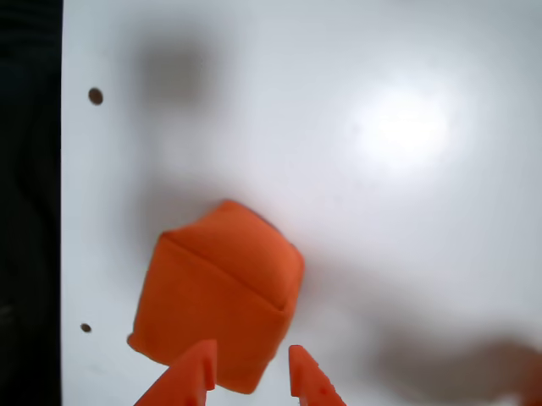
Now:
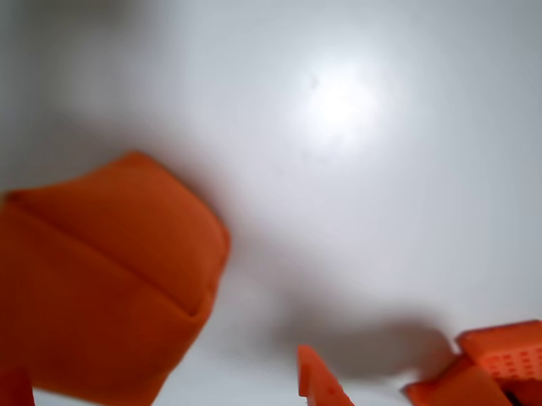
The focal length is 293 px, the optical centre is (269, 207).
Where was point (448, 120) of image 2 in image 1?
[494, 134]
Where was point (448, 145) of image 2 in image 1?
[500, 156]
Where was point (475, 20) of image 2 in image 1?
[496, 48]
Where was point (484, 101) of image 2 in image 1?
[525, 112]
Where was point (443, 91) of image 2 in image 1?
[482, 111]
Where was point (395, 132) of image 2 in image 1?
[445, 152]
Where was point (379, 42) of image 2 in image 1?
[413, 84]
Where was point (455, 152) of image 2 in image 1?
[509, 161]
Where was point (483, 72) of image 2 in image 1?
[517, 88]
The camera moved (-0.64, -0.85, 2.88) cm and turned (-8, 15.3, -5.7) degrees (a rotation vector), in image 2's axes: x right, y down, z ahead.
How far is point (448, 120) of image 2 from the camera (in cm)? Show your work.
In image 1: (494, 134)
Lens distortion: small
Corrected for the turn = (494, 134) rotated by (8, -15.3, 5.7) degrees = (401, 120)
Disparity in x = 401 - 448 = -47 px
Pixels from centre = 401 - 269 = 132 px
Depth = (focal length · move right - pixels from centre · move ahead) / disparity = (293 · (-0.64) - 132 · 2.88) / (-47) = (-187.52 - 380.16) / (-47) = -567.68 / (-47) = 12.1 cm
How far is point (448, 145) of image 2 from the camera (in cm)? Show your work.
In image 1: (500, 156)
Lens distortion: small
Corrected for the turn = (500, 156) rotated by (8, -15.3, 5.7) degrees = (402, 141)
Disparity in x = 402 - 448 = -46 px
Pixels from centre = 402 - 269 = 133 px
Depth = (focal length · move right - pixels from centre · move ahead) / disparity = (293 · (-0.64) - 133 · 2.88) / (-46) = (-187.52 - 383.04) / (-46) = -570.56 / (-46) = 12.4 cm
